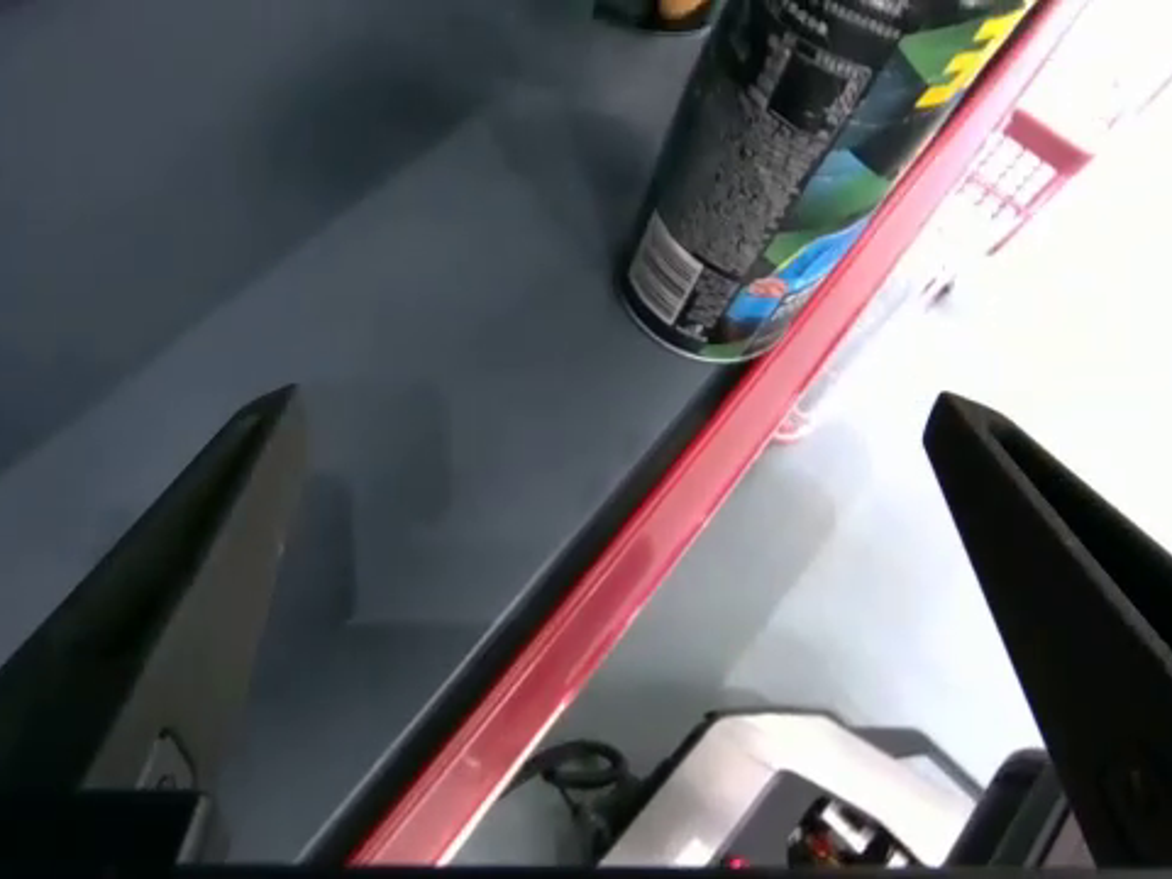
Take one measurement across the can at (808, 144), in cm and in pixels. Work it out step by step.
Real span: about 6.1 cm
Endpoints: (697, 61), (883, 199)
Span in pixels = sqrt((883 - 697)^2 + (199 - 61)^2) = 232 px
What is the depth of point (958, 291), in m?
1.629
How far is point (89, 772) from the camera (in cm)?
6.7
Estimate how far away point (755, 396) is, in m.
0.294
